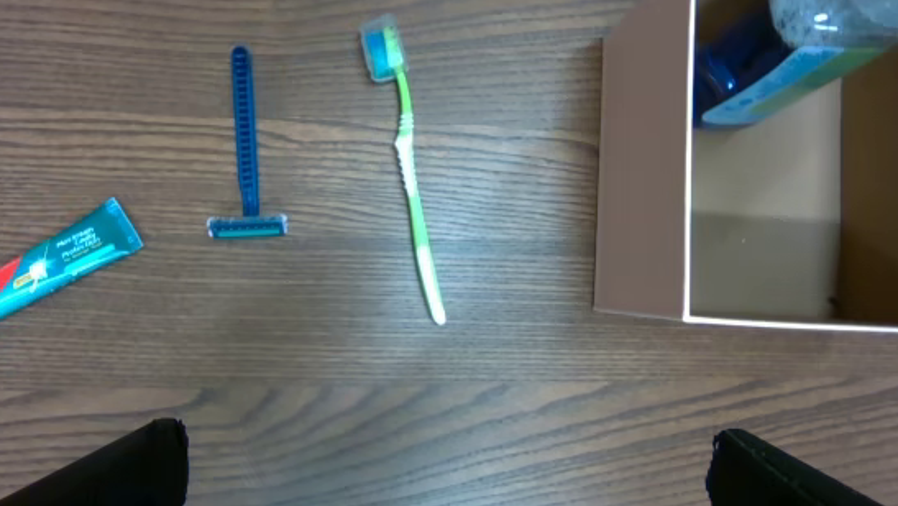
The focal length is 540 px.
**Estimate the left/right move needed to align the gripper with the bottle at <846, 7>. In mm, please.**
Approximately 180 mm to the right.

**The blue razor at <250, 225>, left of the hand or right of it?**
Left, no doubt.

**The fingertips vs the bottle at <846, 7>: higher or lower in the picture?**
In the picture, the fingertips appear lower than the bottle at <846, 7>.

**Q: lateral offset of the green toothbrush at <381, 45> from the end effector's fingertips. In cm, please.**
For the green toothbrush at <381, 45>: 4.2 cm to the left.

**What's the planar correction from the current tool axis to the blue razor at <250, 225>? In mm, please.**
In the end effector's frame, pointing the fingers straight at the blue razor at <250, 225> calls for a shift of 115 mm to the left and 46 mm down.

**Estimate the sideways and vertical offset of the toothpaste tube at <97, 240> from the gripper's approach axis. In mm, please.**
In the tool frame, pointing the fingers straight at the toothpaste tube at <97, 240> calls for a shift of 197 mm to the left and 49 mm down.

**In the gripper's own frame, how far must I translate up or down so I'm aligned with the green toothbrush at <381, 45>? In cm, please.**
The TCP, moving up or down in the gripper frame to center on the green toothbrush at <381, 45>, needs to go 4.6 cm up.

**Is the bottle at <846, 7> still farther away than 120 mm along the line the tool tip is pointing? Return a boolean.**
true

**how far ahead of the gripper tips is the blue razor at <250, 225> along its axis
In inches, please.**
Approx. 8.4 in.

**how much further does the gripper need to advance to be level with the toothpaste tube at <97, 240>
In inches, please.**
7.8 in from the fingertips.

